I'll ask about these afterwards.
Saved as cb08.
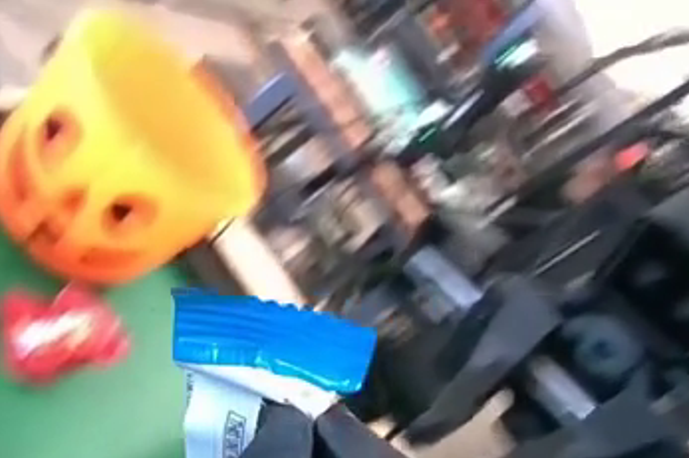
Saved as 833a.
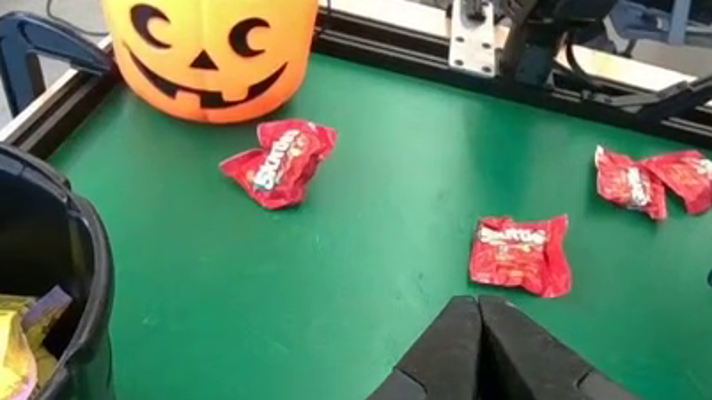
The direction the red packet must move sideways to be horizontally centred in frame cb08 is right.
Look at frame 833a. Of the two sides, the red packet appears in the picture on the right.
